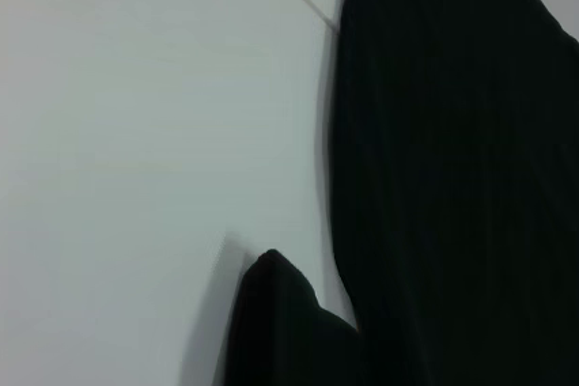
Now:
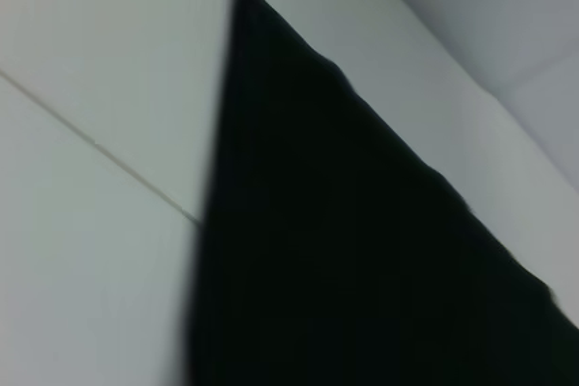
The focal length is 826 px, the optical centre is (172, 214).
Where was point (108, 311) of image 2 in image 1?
[241, 98]
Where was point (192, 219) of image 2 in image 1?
[331, 25]
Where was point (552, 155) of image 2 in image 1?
out of view
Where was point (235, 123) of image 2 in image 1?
out of view
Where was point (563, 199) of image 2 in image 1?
out of view
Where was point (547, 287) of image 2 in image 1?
out of view
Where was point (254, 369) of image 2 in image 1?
[394, 189]
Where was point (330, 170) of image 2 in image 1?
[470, 9]
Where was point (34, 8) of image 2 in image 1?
out of view
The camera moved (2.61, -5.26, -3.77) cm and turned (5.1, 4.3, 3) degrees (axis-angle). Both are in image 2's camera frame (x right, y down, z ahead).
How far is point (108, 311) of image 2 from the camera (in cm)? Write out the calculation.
Match in image 1: (241, 98)
Lens distortion: small
With the camera's turn undone = (241, 98) rotated by (-5.1, -4.3, -3) degrees = (174, 171)
Shift in y = 171 - 311 = -140 px
Pixels from centre = 171 - 214 = -43 px
Depth = (focal length * move down - pixels from centre * move ahead) / shift = (826 * (-5.26) - (-43) * (-3.77)) / (-140) = (-4344.76 - 162.11) / (-140) = -4506.87 / (-140) = 32.2 cm
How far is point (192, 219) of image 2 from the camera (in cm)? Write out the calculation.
Match in image 1: (331, 25)
Lens distortion: small
With the camera's turn undone = (331, 25) rotated by (-5.1, -4.3, -3) degrees = (258, 96)
Shift in y = 96 - 219 = -123 px
Pixels from centre = 96 - 214 = -118 px
Depth = (focal length * move down - pixels from centre * move ahead) / shift = (826 * (-5.26) - (-118) * (-3.77)) / (-123) = (-4344.76 - 444.86) / (-123) = -4789.62 / (-123) = 38.9 cm
